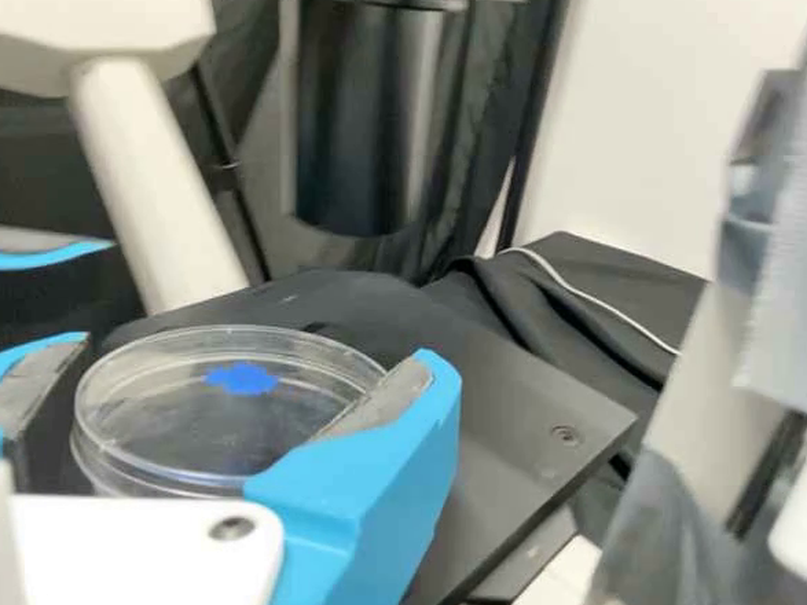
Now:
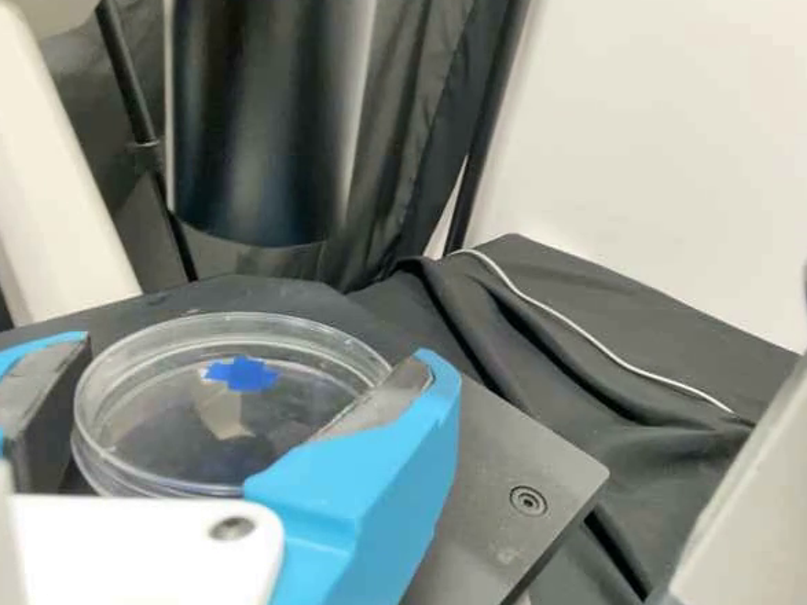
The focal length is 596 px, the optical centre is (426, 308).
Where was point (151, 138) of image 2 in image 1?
[233, 160]
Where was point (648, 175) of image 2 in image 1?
[692, 168]
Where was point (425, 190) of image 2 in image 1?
[474, 194]
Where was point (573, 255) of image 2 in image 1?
[621, 249]
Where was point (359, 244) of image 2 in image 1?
[413, 248]
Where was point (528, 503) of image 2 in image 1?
[566, 438]
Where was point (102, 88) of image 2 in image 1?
[186, 118]
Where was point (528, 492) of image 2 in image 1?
[566, 430]
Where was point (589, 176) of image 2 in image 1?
[633, 172]
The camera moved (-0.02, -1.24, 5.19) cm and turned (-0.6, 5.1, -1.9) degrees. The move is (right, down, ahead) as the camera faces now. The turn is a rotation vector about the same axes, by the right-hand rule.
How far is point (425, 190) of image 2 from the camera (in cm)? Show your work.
Same point in image 1: (474, 194)
Lens distortion: small
Without the rotation = (474, 194) rotated by (0.6, -5.1, 1.9) degrees = (425, 189)
Shift in y = 189 - 190 = -1 px, too small to triangulate
Depth by eye ~ 102.8 cm
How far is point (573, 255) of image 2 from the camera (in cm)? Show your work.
Same point in image 1: (621, 249)
Lens distortion: small
Without the rotation = (621, 249) rotated by (0.6, -5.1, 1.9) degrees = (566, 250)
Shift in x = 566 - 573 = -7 px, too small to triangulate
Depth by eye ~ 93.4 cm
